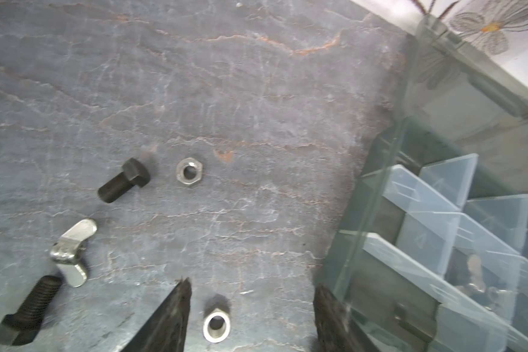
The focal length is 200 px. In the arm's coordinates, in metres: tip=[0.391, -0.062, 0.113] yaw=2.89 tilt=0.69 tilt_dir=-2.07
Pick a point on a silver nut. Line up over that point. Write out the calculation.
Silver nut: pixel (216, 325)
Spot straight below the gripper: (228, 255)
Error right in the image ≈ -0.011 m
Error up in the image ≈ -0.055 m
Image right, in the arm's axes = (cos(yaw), sin(yaw)) = (cos(2.89), sin(2.89)) = (-0.969, 0.249)
Image up, in the arm's axes = (-sin(yaw), cos(yaw)) = (-0.249, -0.969)
Move = error right · image right + error up · image up = -0.011 · (-0.969, 0.249) + (-0.055) · (-0.249, -0.969) = (0.024, 0.051) m
New position = tip + move = (0.391, -0.062) + (0.024, 0.051) = (0.415, -0.011) m
Distance to move = √(0.024² + 0.051²) = 0.056 m
Lined up before the move (within 0.02 m)? 0.056 ≥ 0.02, so no
